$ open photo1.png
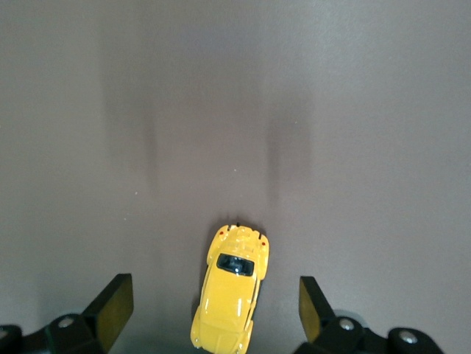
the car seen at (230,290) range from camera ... 20.3 centimetres.
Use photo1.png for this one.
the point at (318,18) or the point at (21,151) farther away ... The point at (21,151).
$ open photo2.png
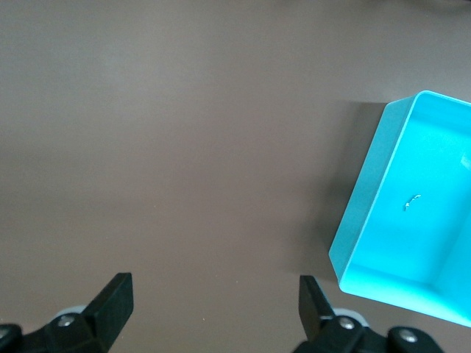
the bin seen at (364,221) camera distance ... 43.8 centimetres.
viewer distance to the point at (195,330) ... 58.8 centimetres.
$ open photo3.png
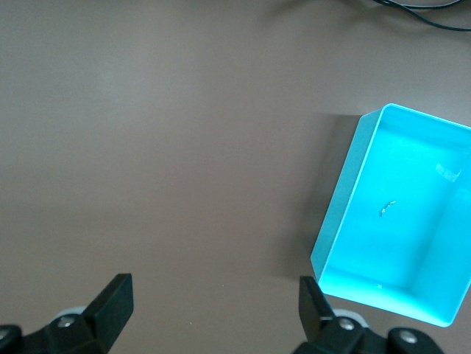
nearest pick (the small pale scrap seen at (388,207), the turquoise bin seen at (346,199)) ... The turquoise bin.
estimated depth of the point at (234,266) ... 57.7 centimetres.
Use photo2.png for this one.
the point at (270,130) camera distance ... 50.3 centimetres.
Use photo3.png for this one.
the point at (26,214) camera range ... 56.8 centimetres.
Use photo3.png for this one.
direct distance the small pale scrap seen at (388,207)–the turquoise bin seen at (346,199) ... 13.9 centimetres.
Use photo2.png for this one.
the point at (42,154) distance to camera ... 52.1 centimetres.
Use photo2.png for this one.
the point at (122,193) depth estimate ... 53.2 centimetres.
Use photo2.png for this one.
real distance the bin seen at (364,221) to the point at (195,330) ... 40.7 centimetres.
